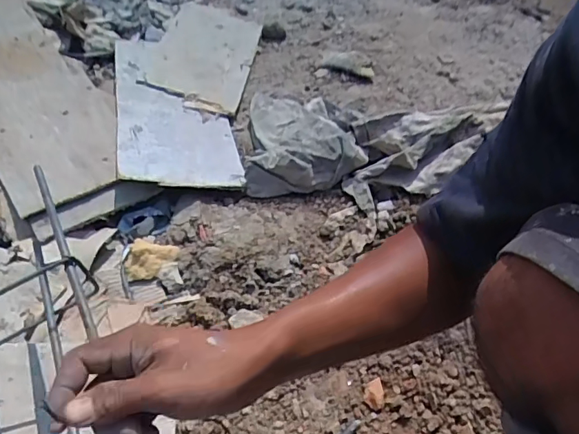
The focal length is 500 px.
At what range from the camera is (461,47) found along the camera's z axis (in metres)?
1.132

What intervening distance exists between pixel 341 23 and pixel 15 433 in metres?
1.062

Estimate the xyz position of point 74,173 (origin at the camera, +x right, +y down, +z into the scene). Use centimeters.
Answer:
(-32.5, -6.5, 75.3)

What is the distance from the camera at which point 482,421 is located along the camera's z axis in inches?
22.80

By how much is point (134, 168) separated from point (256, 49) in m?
0.491

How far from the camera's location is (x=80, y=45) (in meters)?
0.926

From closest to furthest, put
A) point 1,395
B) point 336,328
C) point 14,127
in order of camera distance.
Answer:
point 336,328 < point 1,395 < point 14,127

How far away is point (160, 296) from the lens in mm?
691

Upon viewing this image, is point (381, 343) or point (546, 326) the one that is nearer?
point (546, 326)

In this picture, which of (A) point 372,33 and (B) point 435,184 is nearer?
(B) point 435,184

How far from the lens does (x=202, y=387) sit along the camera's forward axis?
0.305 m

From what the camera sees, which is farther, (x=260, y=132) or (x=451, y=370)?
(x=260, y=132)

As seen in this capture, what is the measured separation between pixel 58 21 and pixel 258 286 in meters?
0.609

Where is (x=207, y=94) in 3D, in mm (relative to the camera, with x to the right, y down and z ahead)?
(-152, -226, 921)

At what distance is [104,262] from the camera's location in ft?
2.339

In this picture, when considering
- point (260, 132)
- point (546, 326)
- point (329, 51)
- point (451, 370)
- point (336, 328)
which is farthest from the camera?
point (329, 51)

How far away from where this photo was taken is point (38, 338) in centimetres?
58.3

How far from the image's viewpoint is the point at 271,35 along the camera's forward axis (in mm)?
1184

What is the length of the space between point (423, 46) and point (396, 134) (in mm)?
409

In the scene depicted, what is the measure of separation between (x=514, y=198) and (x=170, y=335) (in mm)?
229

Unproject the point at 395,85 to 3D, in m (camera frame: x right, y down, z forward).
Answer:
(0.216, -0.270, 1.022)

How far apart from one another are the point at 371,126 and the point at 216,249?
331mm

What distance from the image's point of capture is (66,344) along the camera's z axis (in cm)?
60.2
